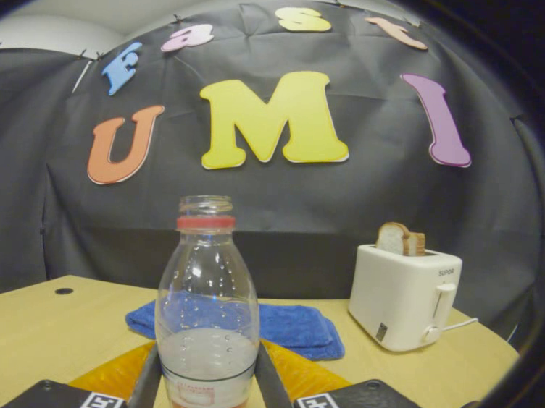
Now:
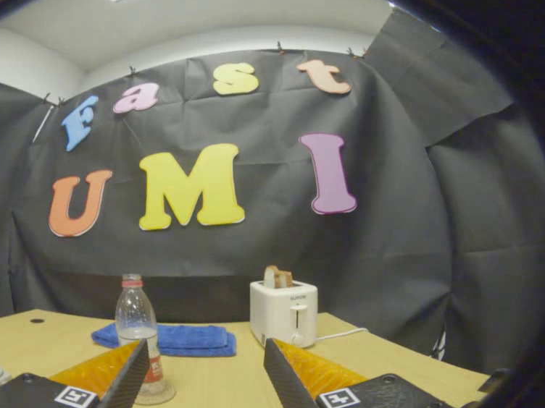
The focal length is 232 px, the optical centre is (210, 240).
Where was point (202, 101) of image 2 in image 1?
[269, 36]
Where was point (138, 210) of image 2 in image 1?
[200, 145]
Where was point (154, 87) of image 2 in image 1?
[207, 27]
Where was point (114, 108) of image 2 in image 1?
[162, 48]
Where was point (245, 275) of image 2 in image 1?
[350, 235]
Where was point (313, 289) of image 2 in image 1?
[457, 260]
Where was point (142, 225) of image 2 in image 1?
[206, 163]
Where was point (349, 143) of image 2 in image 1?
[450, 94]
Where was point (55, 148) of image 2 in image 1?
[96, 95]
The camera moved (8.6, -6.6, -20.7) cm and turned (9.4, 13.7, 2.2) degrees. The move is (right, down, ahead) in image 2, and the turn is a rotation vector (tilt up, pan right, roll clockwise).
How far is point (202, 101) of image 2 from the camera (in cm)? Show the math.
In image 1: (269, 36)
Lens distortion: too large to triangulate
Depth ≈ 83.0 cm
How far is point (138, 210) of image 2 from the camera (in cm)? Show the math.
In image 1: (200, 145)
Lens distortion: too large to triangulate
Depth ≈ 79.8 cm
